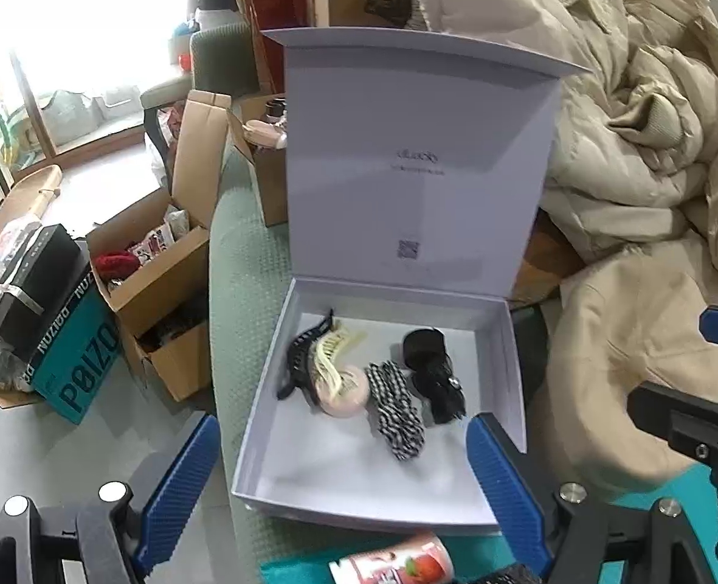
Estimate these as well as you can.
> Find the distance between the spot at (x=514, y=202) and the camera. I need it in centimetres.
around 33.2 cm
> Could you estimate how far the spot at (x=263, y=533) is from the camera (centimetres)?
around 27.2 cm
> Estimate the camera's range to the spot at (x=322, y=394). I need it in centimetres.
around 32.9 cm
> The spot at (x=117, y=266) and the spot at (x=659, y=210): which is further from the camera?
the spot at (x=117, y=266)
